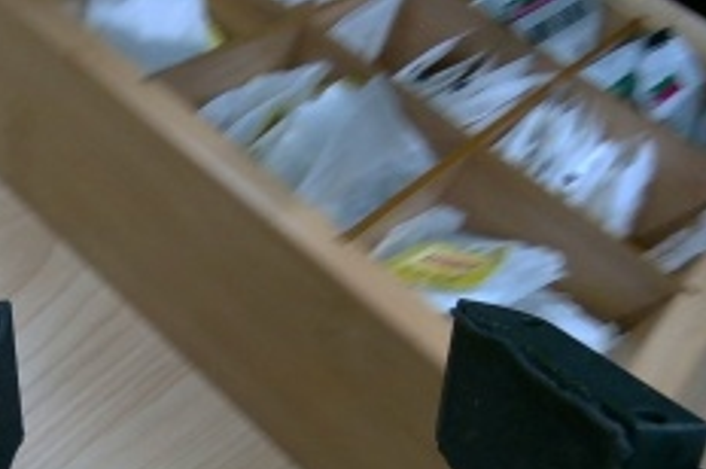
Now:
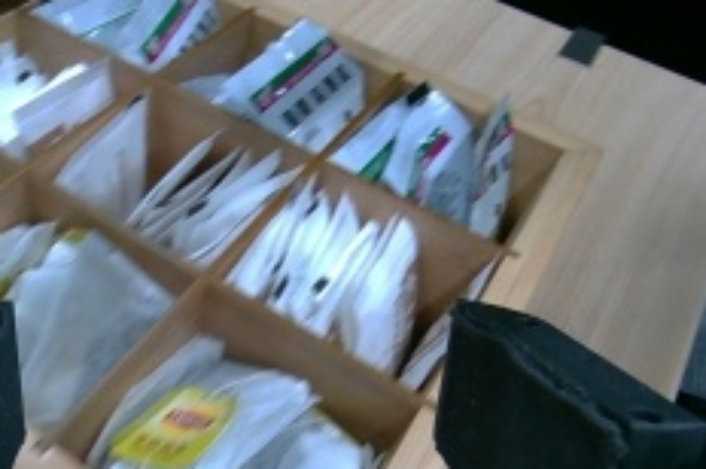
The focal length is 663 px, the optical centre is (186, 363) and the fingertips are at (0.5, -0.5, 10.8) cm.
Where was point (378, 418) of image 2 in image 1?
[625, 301]
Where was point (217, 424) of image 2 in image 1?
[487, 266]
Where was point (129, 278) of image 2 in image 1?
[397, 131]
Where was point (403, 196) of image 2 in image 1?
[645, 120]
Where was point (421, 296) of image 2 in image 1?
[645, 219]
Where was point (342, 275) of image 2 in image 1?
[592, 171]
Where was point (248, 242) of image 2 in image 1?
[512, 122]
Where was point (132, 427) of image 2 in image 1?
[394, 260]
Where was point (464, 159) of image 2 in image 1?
[691, 109]
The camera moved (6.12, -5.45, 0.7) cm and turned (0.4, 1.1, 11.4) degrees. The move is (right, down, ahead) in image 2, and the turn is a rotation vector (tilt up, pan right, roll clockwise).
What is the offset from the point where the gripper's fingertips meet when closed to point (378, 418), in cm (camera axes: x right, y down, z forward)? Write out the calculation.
Same point in image 1: (625, 301)
Lens distortion: small
Without the rotation = (625, 301) rotated by (-0.4, -1.1, -11.4) degrees = (586, 223)
Shift in x = 586 - 378 = 208 px
Pixels from centre = 586 - 186 = 400 px
Depth = (focal length × move right - pixels from centre × move ahead) / shift = (663 × 6.12 - 400 × 0.7) / 208 = (4057.56 - 280) / 208 = 3777.56 / 208 = 18.2 cm
Right of the camera = (x - centre x) × depth / focal length = (378 - 186) × 18.2 / 663 = 5.3 cm
Down from the camera = (y - centre y) × depth / focal length = (418 - 363) × 18.2 / 663 = 1.5 cm
Offset = (right, down, depth) - fingertips = (5.3, 1.5, 18.2) - (0.5, -0.5, 10.8) = (4.8, 2.0, 7.4) cm
Would closing now pinch that exact spot? no
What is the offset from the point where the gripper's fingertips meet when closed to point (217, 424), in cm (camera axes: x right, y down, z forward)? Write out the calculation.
Same point in image 1: (487, 266)
Lens distortion: small
Without the rotation = (487, 266) rotated by (-0.4, -1.1, -11.4) degrees = (447, 216)
Shift in x = 447 - 217 = 230 px
Pixels from centre = 447 - 186 = 261 px
Depth = (focal length × move right - pixels from centre × move ahead) / shift = (663 × 6.12 - 261 × 0.7) / 230 = (4057.56 - 182.7) / 230 = 3874.86 / 230 = 16.8 cm
Right of the camera = (x - centre x) × depth / focal length = (217 - 186) × 16.8 / 663 = 0.8 cm
Down from the camera = (y - centre y) × depth / focal length = (424 - 363) × 16.8 / 663 = 1.5 cm
Offset = (right, down, depth) - fingertips = (0.8, 1.5, 16.8) - (0.5, -0.5, 10.8) = (0.3, 2.0, 6.0) cm
Would closing now pinch that exact spot? no
